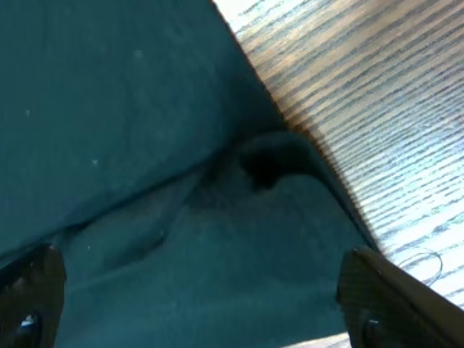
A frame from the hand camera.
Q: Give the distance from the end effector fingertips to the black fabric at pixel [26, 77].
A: 15.8 centimeters
